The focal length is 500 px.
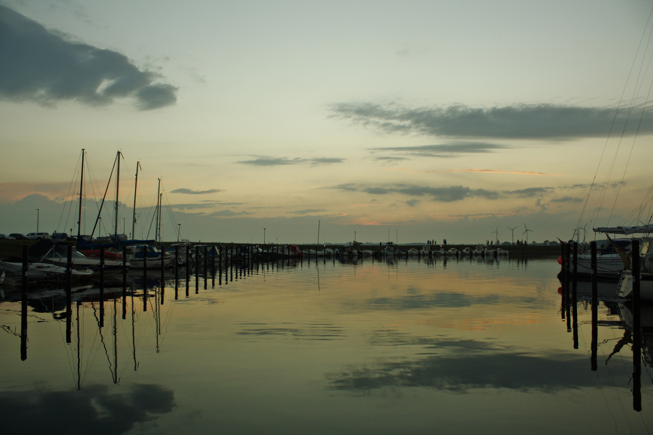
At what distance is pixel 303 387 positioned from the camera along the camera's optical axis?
12.5 meters

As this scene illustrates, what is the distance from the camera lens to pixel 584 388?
12.6 m

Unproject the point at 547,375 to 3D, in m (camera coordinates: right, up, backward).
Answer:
(6.00, -4.28, -13.67)

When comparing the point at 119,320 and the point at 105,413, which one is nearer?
the point at 105,413

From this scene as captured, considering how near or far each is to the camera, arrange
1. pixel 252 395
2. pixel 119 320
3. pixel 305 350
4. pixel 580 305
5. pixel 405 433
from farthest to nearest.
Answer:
pixel 580 305 > pixel 119 320 > pixel 305 350 > pixel 252 395 > pixel 405 433

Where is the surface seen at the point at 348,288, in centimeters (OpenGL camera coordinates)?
(169, -561, -3947)

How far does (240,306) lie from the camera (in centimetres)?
2791

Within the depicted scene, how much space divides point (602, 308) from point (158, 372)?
2419cm

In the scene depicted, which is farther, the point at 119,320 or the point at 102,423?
the point at 119,320

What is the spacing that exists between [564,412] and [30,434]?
10.8 m

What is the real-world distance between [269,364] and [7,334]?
10.9 meters

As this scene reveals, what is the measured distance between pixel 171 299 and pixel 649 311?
26.3m

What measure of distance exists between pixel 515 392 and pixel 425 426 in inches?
131

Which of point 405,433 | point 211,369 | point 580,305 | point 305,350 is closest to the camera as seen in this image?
point 405,433

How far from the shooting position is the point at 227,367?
1430 cm

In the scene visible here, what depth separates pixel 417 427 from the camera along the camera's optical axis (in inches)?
394

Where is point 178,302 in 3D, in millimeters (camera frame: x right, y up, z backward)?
(-8640, -4962, -29453)

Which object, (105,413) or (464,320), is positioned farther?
(464,320)

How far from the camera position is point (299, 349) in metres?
16.6

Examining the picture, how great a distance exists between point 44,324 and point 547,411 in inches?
757

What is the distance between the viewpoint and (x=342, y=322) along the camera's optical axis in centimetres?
2220

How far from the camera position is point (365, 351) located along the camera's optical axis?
16.3 meters

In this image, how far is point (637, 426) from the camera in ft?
34.2
